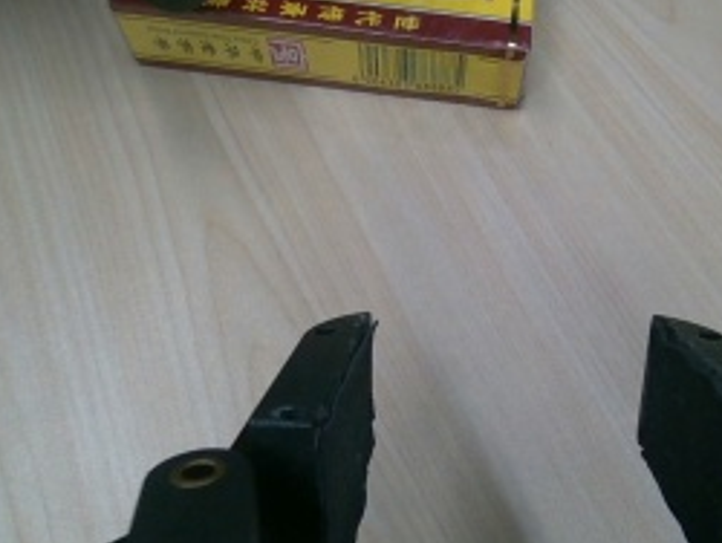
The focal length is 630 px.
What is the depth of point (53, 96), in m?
0.19
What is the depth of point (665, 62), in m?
0.20
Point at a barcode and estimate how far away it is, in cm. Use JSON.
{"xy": [411, 67], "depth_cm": 18.4}
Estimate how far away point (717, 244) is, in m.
0.18
